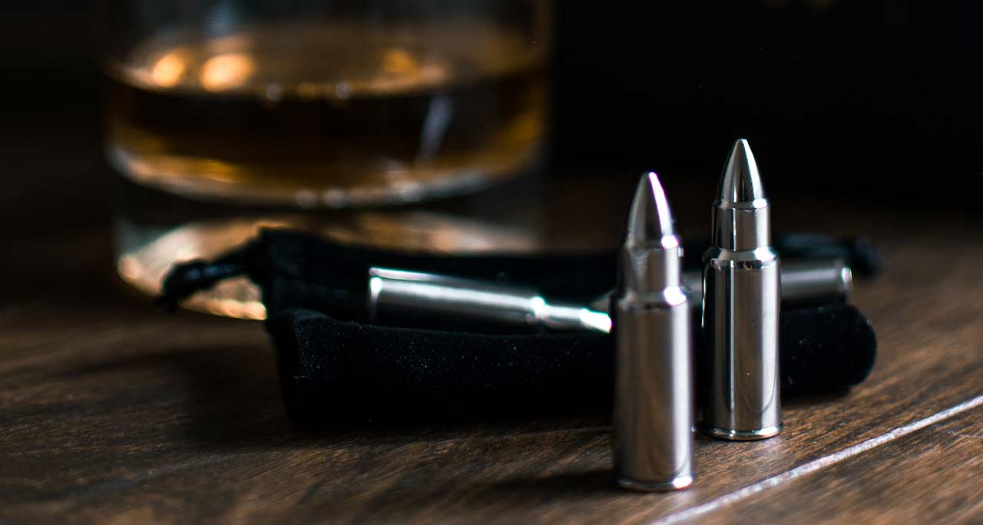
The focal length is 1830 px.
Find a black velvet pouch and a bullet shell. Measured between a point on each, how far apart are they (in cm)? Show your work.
Black velvet pouch: pixel (470, 353), depth: about 30.7 cm
Bullet shell: pixel (652, 350), depth: about 27.8 cm
Difference across the image: about 2.8 cm
Depth difference = 30.7 - 27.8 = 2.9 cm
Straight-line distance = sqrt(difference across the image^2 + depth difference^2) = sqrt(2.8^2 + 2.9^2) = 4.0 cm
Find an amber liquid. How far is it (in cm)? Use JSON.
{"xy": [327, 111], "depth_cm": 38.2}
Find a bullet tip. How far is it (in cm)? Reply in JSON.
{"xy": [650, 212], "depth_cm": 27.6}
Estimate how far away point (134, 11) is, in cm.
39.5
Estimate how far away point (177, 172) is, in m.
0.39
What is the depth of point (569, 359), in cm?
30.9
